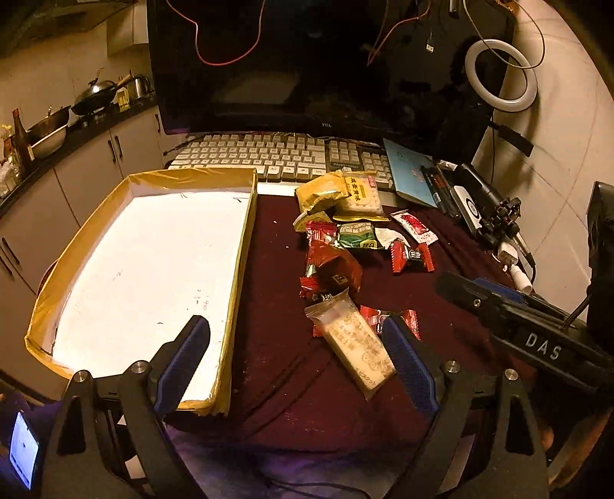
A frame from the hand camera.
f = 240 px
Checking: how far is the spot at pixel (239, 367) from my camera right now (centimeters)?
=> Depth: 17.3 centimeters.
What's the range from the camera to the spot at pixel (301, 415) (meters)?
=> Maybe 0.147 meters.
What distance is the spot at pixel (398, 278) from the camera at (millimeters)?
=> 250 millimeters from the camera.
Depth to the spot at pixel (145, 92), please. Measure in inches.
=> Around 49.5 inches.
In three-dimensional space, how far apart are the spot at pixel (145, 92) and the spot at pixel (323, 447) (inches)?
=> Straight line: 85.2 inches.
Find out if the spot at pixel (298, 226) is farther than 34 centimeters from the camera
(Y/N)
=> N
